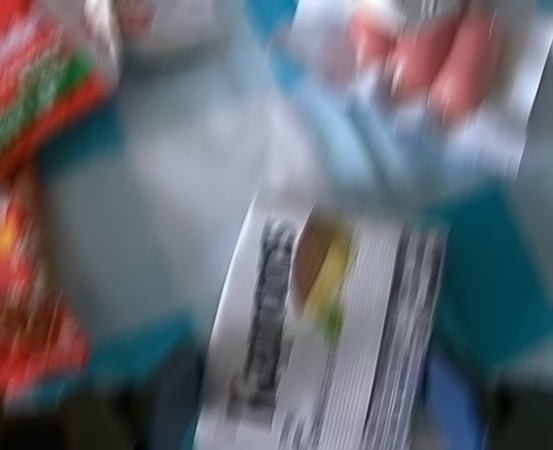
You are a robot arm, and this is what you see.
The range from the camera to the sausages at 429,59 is 7in.
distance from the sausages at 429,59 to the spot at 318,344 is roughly 4in
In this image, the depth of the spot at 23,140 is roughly 7in.
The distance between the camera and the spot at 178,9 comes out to 7in.
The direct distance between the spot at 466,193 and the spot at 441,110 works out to 1in.
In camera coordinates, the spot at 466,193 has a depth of 7in.
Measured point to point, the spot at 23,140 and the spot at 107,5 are 2in apart.
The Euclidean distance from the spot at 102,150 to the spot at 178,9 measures 2in.
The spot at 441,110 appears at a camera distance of 7in.
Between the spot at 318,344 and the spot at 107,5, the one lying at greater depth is the spot at 107,5.
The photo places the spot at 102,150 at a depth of 7in.
